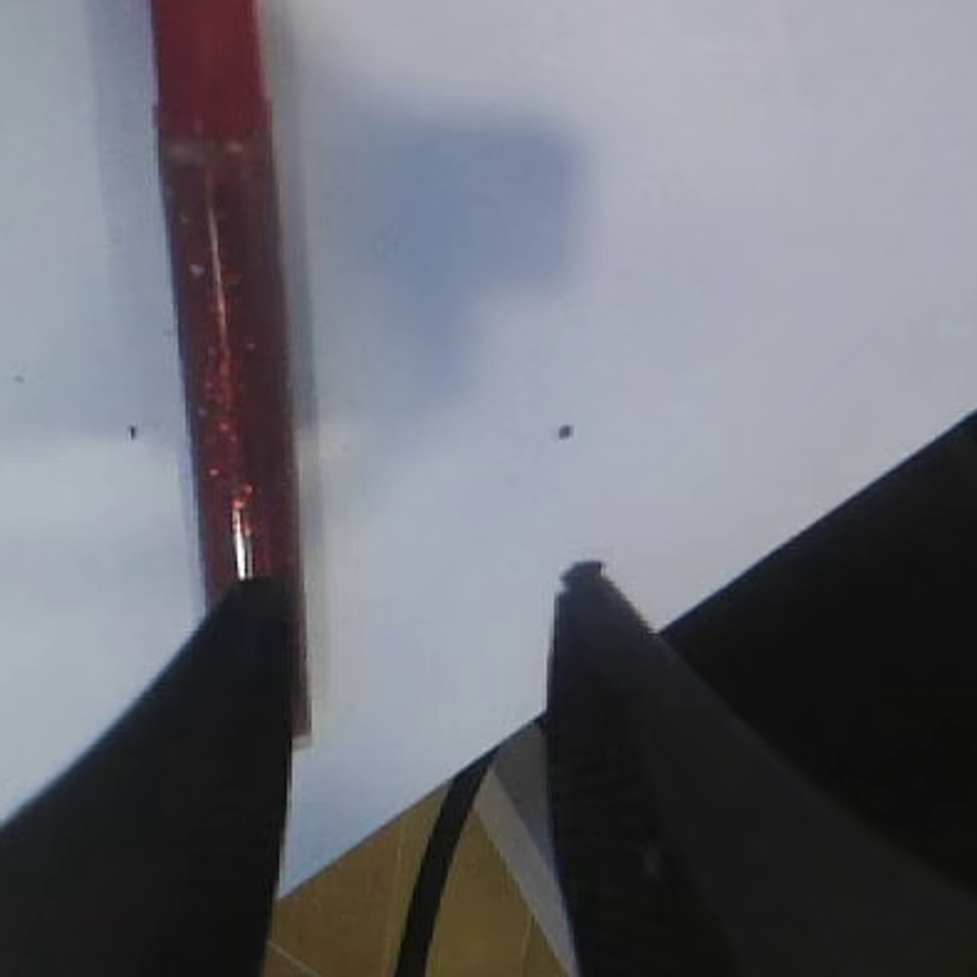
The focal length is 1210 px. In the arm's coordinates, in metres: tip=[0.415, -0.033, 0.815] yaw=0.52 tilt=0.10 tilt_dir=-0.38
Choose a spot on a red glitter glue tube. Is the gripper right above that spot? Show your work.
Red glitter glue tube: pixel (223, 248)
Where the gripper would land: (396, 404)
Offset right in the picture ≈ -0.021 m
Offset up in the picture ≈ 0.027 m
Picture right, in the arm's axes = (cos(yaw), sin(yaw)) = (cos(0.52), sin(0.52)) = (0.868, 0.497)
Picture up, in the arm's axes = (-sin(yaw), cos(yaw)) = (-0.497, 0.868)
Move = offset right × picture right + offset up × picture up = -0.021 × (0.868, 0.497) + 0.027 × (-0.497, 0.868) = (-0.032, 0.013) m
Goal = tip + move = (0.415, -0.033) + (-0.032, 0.013) = (0.383, -0.020) m
Distance to move = √((-0.032)² + 0.013²) = 0.035 m
Lined up (within 0.02 m)? 0.035 ≥ 0.02, so no
